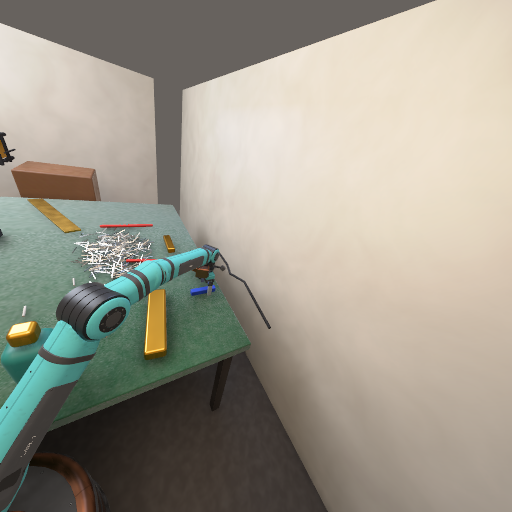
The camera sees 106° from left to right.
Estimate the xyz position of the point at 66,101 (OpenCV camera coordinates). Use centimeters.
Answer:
(-203.5, -165.9, 203.8)

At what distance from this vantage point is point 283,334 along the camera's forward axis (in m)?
1.17

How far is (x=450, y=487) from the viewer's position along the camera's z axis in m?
0.56

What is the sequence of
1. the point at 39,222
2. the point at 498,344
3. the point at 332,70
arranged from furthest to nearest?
the point at 39,222 → the point at 332,70 → the point at 498,344

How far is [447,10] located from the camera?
0.48 m

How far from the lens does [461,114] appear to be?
1.563ft

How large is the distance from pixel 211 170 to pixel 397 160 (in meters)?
1.69

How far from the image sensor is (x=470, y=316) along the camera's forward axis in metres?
0.49

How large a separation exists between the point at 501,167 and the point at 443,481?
89.4 cm

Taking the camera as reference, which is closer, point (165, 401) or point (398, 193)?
point (398, 193)

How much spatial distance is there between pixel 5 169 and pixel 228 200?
258.0 cm

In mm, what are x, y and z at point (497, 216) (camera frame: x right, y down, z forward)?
(565, -92, 444)

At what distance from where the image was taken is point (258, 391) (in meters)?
1.40

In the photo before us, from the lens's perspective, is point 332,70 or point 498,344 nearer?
point 498,344

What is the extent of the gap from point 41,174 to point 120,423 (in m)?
2.02

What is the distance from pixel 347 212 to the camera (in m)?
0.75

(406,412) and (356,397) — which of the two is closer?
(406,412)

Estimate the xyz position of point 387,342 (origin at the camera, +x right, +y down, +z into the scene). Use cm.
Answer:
(46.4, 30.6, 67.0)

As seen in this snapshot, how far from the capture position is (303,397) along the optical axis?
1.06 metres

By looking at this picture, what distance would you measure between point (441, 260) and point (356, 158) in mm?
437

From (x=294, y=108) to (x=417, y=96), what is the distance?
54.4cm

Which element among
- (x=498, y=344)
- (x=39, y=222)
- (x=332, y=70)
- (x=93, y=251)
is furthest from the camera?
(x=39, y=222)

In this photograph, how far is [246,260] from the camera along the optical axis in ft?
4.83
